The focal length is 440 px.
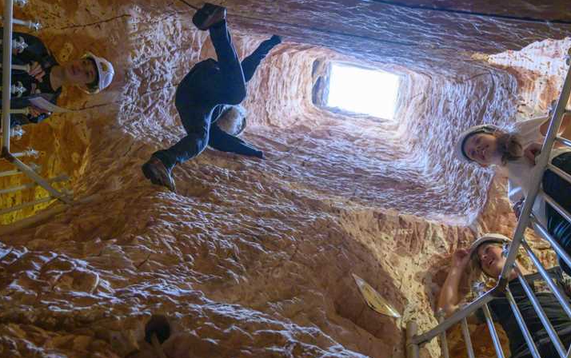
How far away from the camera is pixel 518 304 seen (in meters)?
2.28

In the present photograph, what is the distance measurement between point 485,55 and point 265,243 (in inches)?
83.4

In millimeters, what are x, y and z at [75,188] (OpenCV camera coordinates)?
(-1237, 56, 2677)

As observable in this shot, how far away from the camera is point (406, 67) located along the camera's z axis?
15.0 ft

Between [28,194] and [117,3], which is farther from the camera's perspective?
[28,194]

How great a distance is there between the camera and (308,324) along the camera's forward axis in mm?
1861

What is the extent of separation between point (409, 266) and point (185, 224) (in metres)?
1.50

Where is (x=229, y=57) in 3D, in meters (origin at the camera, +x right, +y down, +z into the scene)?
(-0.34, -0.76, 2.80)

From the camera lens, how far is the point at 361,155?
478 centimetres

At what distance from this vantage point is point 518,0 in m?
1.38

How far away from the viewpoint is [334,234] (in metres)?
2.66

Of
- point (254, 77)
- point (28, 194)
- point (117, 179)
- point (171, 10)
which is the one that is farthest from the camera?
point (254, 77)

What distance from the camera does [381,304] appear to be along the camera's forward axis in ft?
7.46

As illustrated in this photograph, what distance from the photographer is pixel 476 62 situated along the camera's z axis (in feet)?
10.9

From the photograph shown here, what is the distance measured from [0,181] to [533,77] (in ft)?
13.9

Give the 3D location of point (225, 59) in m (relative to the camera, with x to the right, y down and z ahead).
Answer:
(-0.37, -0.75, 2.81)

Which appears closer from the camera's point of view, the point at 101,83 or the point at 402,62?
the point at 101,83

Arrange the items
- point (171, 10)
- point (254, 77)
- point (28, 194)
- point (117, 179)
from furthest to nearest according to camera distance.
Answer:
point (254, 77)
point (28, 194)
point (171, 10)
point (117, 179)

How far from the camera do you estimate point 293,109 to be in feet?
20.5

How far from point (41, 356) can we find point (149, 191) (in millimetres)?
1335

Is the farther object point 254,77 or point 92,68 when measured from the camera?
point 254,77

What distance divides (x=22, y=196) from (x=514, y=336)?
149 inches

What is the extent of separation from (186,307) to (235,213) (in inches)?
42.5
